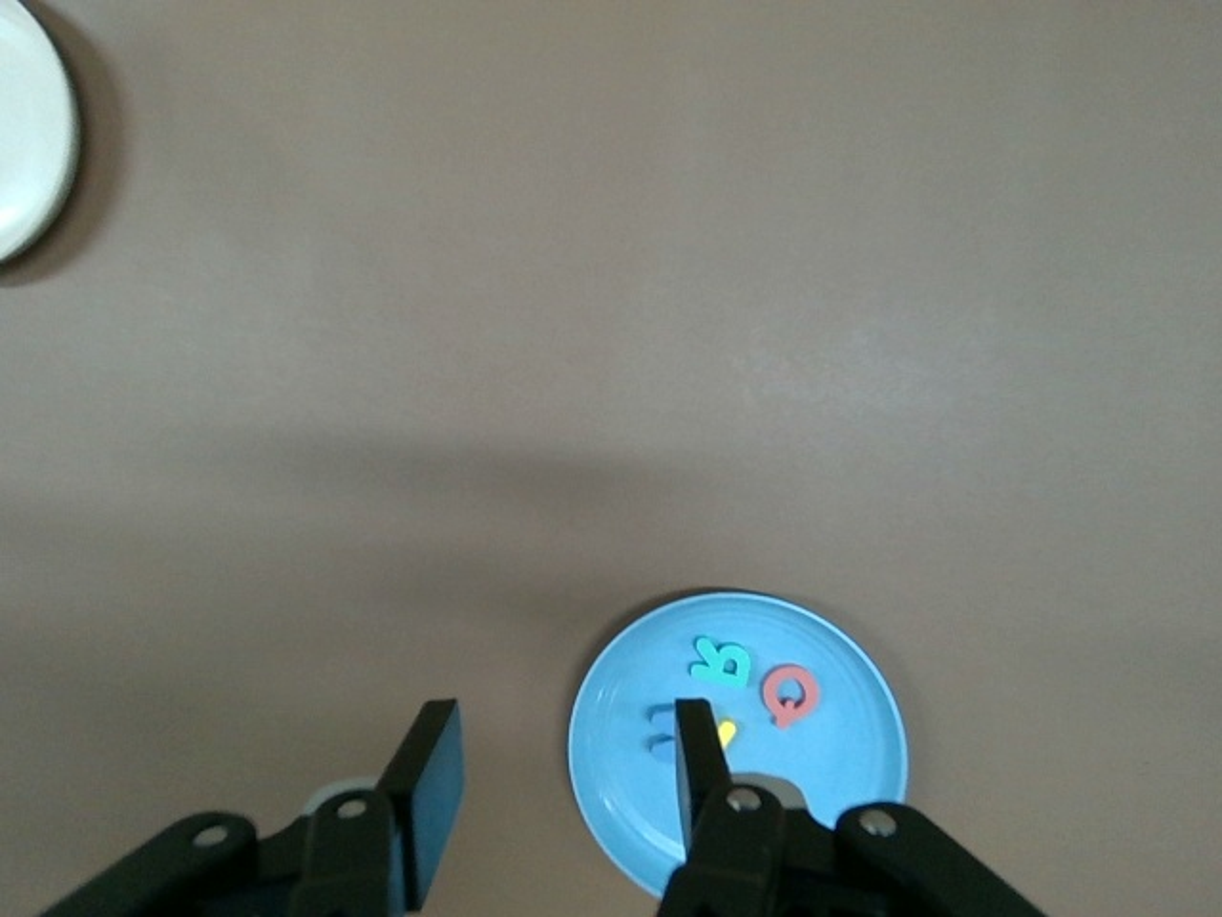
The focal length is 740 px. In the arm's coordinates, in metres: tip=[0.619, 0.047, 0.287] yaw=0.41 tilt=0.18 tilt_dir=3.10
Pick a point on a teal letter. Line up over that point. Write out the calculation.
Teal letter: pixel (720, 660)
Spot straight below the gripper: (668, 539)
Offset right in the image ≈ 0.032 m
Offset up in the image ≈ -0.073 m
Image right, in the arm's axes = (cos(yaw), sin(yaw)) = (cos(0.41), sin(0.41)) = (0.917, 0.399)
Image up, in the arm's axes = (-sin(yaw), cos(yaw)) = (-0.399, 0.917)
Move = offset right * image right + offset up * image up = 0.032 * (0.917, 0.399) + (-0.073) * (-0.399, 0.917) = (0.058, -0.054) m
Target = tip + move = (0.619, 0.047) + (0.058, -0.054) = (0.677, -0.007) m
Distance to move = sqrt(0.058^2 + (-0.054)^2) = 0.079 m
Already lined up (within 0.02 m)? 0.079 >= 0.02, so no
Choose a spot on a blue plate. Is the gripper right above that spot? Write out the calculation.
Blue plate: pixel (841, 765)
Spot straight below the gripper: (668, 539)
Offset right in the image ≈ 0.103 m
Offset up in the image ≈ -0.136 m
Image right, in the arm's axes = (cos(yaw), sin(yaw)) = (cos(0.41), sin(0.41)) = (0.917, 0.399)
Image up, in the arm's axes = (-sin(yaw), cos(yaw)) = (-0.399, 0.917)
Move = offset right * image right + offset up * image up = 0.103 * (0.917, 0.399) + (-0.136) * (-0.399, 0.917) = (0.149, -0.084) m
Target = tip + move = (0.619, 0.047) + (0.149, -0.084) = (0.768, -0.037) m
Distance to move = sqrt(0.149^2 + (-0.084)^2) = 0.171 m
Lined up (within 0.02 m)? 0.171 >= 0.02, so no
